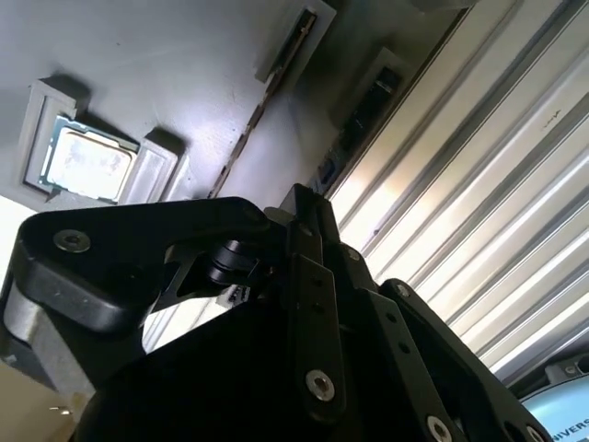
Prompt: Along the viewing direction, how far away is pixel (489, 217)?
1) 9.2 centimeters 2) 19.9 centimeters
Response: 2)

Prompt: Tell me the distance from the camera to pixel (246, 180).
1) 34.9 centimeters 2) 18.1 centimeters
Response: 2)

Prompt: Give me the range from the camera to the ram located at (261, 105).
1) 3.9 centimeters 2) 7.9 centimeters 3) 16.3 centimeters
Response: 3)

